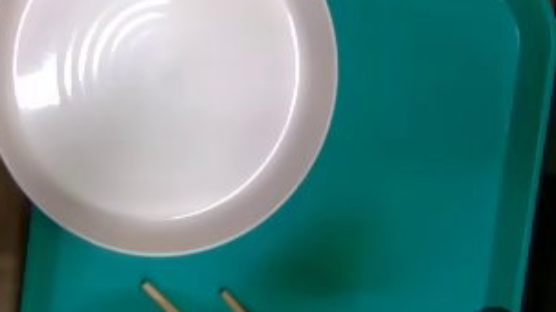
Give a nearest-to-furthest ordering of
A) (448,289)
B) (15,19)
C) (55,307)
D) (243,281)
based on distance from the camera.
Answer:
(15,19) → (55,307) → (243,281) → (448,289)

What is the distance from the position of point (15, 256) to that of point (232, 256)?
12.1cm

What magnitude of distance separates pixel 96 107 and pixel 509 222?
0.271 m

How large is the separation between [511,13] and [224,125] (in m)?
0.203

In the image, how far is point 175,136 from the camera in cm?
31.9

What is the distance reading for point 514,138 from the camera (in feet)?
1.334

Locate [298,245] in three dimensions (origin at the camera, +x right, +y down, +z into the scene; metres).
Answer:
(0.010, 0.052, 0.362)

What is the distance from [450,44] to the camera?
38.5 cm

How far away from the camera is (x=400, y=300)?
392 mm

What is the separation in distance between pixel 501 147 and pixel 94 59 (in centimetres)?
26.4

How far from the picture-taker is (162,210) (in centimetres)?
31.8

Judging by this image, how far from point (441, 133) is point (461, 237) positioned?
0.069m

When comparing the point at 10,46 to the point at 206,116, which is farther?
the point at 206,116

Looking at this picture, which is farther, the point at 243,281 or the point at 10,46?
the point at 243,281

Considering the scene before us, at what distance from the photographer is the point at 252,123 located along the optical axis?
13.14 inches

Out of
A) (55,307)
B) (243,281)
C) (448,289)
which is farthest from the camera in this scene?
(448,289)

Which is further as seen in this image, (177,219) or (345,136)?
(345,136)

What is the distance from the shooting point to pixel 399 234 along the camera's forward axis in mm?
387

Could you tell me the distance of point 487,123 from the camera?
402 millimetres

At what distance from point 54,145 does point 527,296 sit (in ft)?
1.046

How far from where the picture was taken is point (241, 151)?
1.093 feet

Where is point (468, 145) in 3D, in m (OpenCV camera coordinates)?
(0.118, -0.007, 0.398)

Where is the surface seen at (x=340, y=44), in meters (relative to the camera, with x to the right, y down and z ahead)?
(0.036, -0.066, 0.358)
